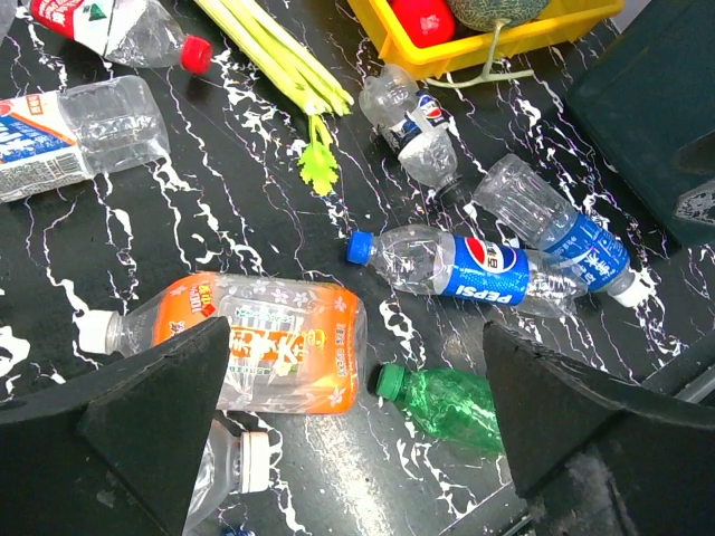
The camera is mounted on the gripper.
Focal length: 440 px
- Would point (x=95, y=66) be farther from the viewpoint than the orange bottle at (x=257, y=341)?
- Yes.
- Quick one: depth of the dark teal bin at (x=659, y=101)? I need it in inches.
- Around 18.9 inches.
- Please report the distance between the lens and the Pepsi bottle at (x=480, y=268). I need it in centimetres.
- Around 40.2 centimetres.
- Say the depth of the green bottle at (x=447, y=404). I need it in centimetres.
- Around 36.1 centimetres.
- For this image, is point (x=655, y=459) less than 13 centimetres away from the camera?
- Yes.
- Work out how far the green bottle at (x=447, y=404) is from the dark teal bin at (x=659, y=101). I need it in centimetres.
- Around 41.7 centimetres.
